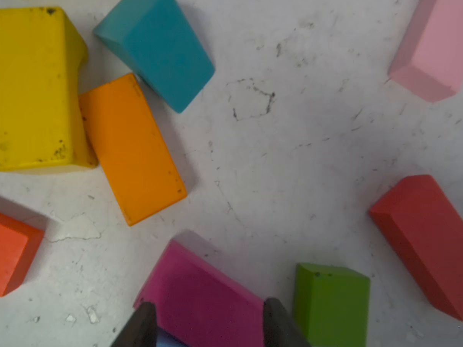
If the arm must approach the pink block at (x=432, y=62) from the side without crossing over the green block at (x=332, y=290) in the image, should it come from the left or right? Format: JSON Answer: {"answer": "right"}
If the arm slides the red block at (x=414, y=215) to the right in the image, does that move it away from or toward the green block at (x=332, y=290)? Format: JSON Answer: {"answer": "away from"}
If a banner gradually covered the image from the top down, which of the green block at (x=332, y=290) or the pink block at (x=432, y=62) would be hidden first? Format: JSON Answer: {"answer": "the pink block"}
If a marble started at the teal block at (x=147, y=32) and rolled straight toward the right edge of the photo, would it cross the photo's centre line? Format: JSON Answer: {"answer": "yes"}
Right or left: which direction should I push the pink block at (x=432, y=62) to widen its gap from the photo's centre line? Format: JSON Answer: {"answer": "right"}
